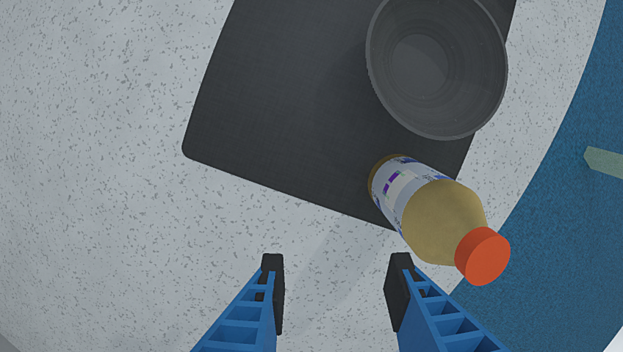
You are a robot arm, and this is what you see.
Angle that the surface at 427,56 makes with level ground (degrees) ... 0
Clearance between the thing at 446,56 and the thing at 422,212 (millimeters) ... 22
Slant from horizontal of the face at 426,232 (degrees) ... 64
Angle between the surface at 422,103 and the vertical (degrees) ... 45
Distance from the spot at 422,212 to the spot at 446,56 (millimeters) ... 174
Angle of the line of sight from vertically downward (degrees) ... 15
